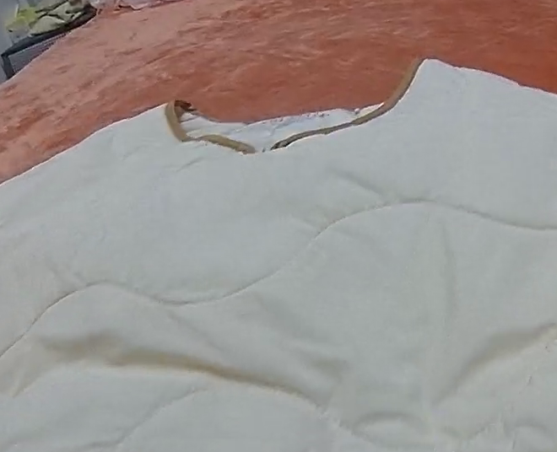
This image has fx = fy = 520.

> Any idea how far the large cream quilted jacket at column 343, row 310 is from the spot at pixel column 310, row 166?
Roughly 11 centimetres
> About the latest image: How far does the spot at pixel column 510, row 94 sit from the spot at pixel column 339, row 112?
Roughly 11 centimetres
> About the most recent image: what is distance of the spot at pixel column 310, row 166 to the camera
Roughly 27 centimetres
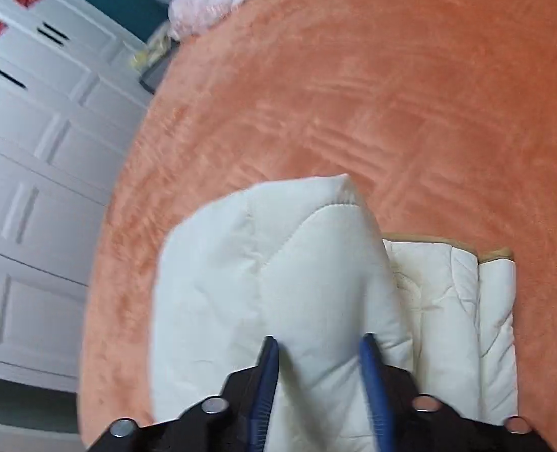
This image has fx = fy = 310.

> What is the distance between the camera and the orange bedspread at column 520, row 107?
Roughly 23 centimetres
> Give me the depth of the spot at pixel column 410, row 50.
Roughly 35 centimetres
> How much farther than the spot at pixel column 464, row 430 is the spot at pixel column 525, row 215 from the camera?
Roughly 14 centimetres
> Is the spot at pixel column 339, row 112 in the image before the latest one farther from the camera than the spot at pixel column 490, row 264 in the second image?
Yes
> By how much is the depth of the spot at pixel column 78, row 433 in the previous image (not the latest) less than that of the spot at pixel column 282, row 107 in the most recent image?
29 centimetres
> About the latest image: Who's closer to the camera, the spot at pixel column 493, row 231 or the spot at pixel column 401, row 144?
The spot at pixel column 493, row 231
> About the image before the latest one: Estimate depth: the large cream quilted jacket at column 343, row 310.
Roughly 18 centimetres
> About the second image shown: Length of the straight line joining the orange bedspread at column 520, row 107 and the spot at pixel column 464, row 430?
Roughly 31 centimetres
